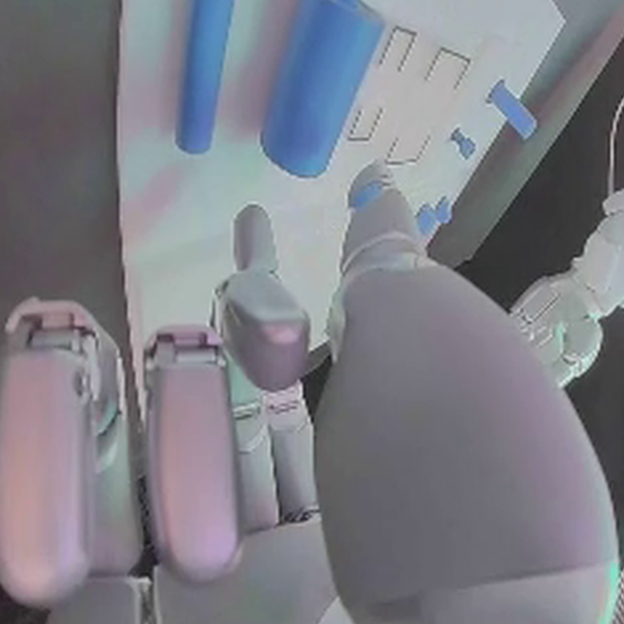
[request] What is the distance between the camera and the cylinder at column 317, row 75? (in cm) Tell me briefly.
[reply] Roughly 11.9cm.
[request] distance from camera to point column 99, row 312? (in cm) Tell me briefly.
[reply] Approximately 16.7cm.
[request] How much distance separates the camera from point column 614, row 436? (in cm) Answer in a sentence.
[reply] That's 80.2cm.
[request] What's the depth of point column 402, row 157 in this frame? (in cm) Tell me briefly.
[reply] Around 21.4cm.
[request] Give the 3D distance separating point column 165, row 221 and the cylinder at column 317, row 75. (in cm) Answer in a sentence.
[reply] I'd say 8.5cm.
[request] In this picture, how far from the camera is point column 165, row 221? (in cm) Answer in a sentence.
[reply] Its depth is about 15.6cm.
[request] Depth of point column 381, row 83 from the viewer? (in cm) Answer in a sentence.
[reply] It's 16.3cm away.
